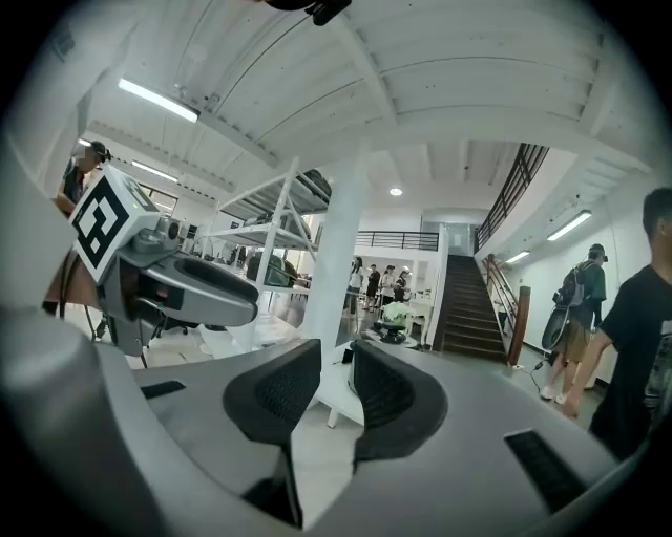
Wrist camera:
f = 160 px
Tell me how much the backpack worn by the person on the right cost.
Can't tell from the photo.
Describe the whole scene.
A wide fisheye view shows a bright indoor space with white walls, a white beamed ceiling and strip lights, seen from behind a grey gripper with black fingertips. A white shelving rack and a pillar stand near the middle, with a dark staircase and railings beyond them. Several people are standing around the room, and a box with a black-and-white square marker is attached to a grey device on the left.
Report the depth value at the point near <393, 331>. Answer in a sentence.
The distance between the lens and the point near <393, 331> is 1.9 ft.
Answer this for the image: point <382, 261> closer to the camera than point <397, 133>? (yes/no)
No.
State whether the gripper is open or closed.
Open, with a gap between the fingers.
